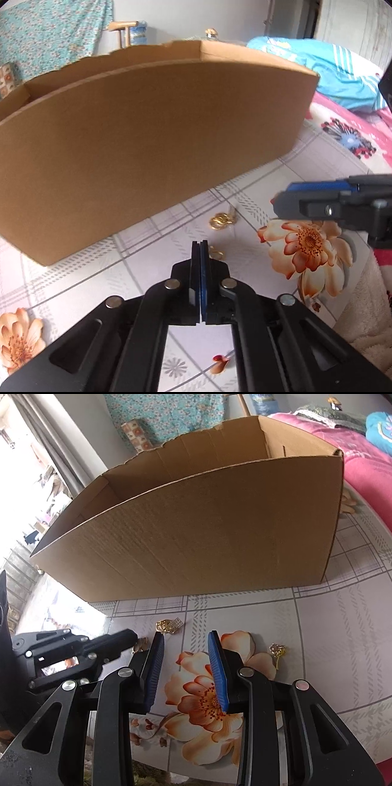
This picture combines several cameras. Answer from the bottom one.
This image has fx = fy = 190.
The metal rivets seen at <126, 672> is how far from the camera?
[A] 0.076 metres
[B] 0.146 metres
A
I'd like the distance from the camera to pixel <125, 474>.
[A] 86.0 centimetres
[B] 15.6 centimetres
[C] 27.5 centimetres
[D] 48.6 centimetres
C
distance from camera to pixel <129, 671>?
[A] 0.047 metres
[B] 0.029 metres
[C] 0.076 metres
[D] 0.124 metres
C
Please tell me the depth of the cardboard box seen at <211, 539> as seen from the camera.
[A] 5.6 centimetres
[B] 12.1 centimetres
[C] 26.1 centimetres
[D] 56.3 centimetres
B
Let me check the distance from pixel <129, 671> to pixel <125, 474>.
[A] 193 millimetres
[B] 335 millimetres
B
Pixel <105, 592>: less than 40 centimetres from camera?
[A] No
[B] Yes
B
